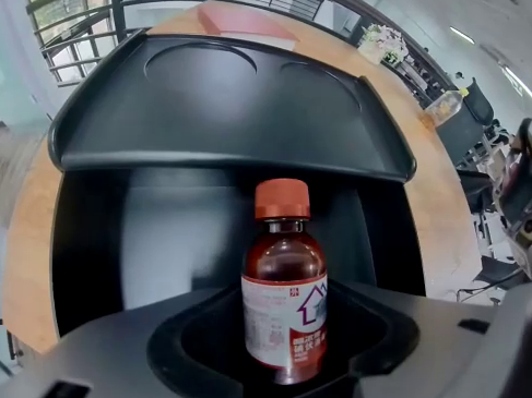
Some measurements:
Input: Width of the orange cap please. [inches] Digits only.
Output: 0.7
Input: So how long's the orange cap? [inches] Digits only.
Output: 1.1
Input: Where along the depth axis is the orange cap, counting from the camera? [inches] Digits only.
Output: 3.2
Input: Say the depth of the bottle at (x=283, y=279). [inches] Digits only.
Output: 2.8
